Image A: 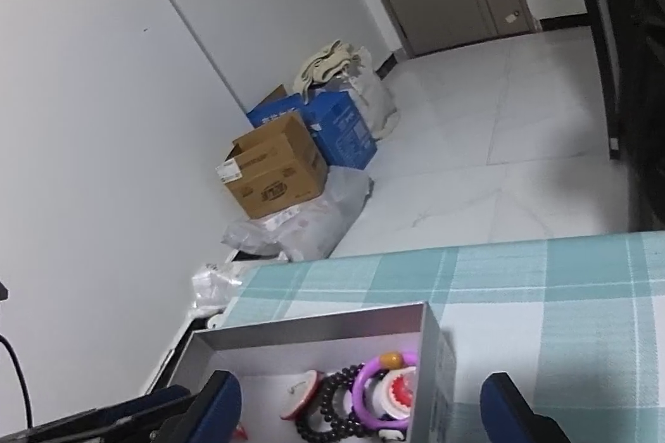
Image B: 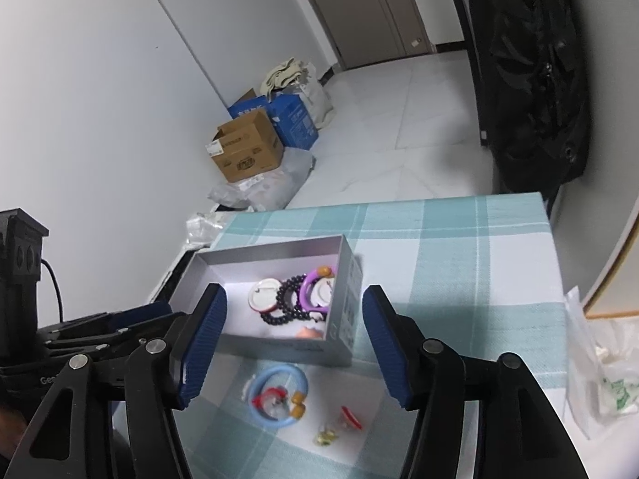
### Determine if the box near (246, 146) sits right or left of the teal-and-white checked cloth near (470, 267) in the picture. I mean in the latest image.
left

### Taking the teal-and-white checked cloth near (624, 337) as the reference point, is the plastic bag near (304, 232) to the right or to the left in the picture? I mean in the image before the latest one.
left

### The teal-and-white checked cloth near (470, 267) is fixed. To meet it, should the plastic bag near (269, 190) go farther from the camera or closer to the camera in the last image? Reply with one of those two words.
closer

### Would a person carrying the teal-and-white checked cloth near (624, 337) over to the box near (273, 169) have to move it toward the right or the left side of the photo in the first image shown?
left

